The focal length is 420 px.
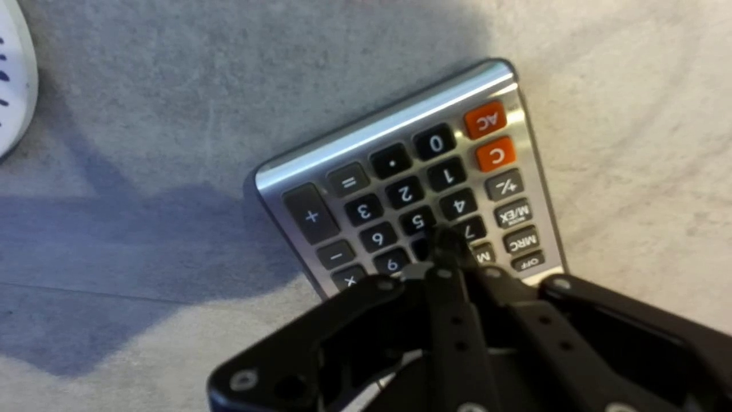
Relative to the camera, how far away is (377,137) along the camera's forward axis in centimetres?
14.8

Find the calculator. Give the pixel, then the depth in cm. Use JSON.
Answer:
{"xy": [420, 170], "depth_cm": 15.5}

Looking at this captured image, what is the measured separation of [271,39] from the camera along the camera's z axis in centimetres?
13.8

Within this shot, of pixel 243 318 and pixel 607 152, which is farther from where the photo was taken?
pixel 243 318

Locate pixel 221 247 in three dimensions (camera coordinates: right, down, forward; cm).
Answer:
(-6.4, 1.7, 18.1)

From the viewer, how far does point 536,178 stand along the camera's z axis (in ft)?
0.527

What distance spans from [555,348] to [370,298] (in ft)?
0.152

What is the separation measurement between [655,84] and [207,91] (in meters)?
0.165

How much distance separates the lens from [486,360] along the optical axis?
8.4 centimetres

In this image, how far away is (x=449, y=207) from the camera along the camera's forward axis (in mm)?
163

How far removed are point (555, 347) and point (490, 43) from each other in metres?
0.104

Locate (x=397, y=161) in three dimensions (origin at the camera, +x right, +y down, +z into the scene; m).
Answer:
(0.010, -0.017, 0.152)

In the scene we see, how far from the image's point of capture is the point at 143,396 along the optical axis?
0.756ft

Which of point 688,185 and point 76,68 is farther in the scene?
point 688,185

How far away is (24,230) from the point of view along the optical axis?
0.554 ft

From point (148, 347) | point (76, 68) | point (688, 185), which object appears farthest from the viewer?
point (148, 347)

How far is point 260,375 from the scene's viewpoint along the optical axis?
0.282 feet

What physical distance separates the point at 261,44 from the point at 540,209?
0.398 ft

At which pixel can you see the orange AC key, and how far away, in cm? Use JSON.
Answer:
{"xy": [486, 120], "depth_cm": 14.7}
